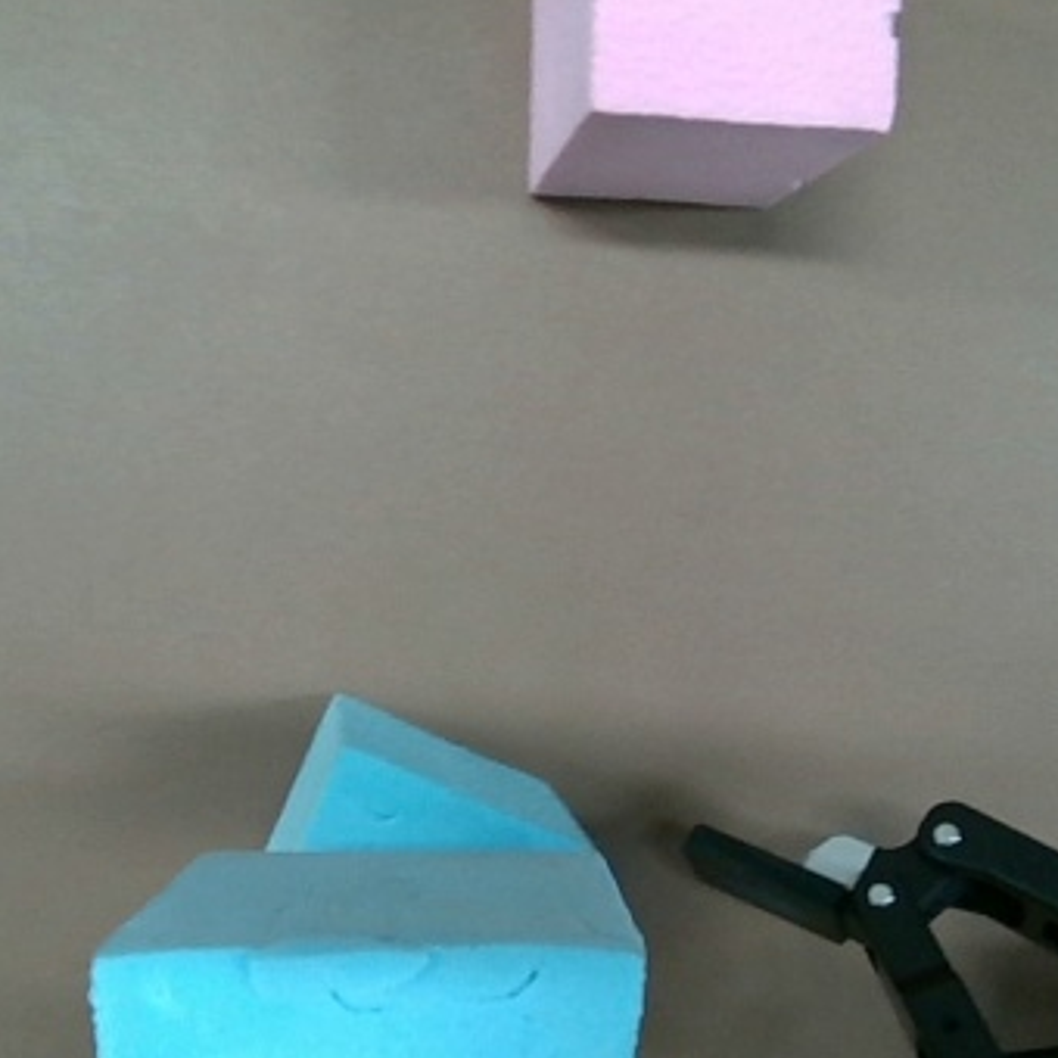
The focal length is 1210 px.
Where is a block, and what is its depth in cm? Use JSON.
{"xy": [717, 51], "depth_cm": 22.3}
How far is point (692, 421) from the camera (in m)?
0.299
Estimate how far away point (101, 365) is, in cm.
27.8
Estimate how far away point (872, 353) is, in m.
0.302
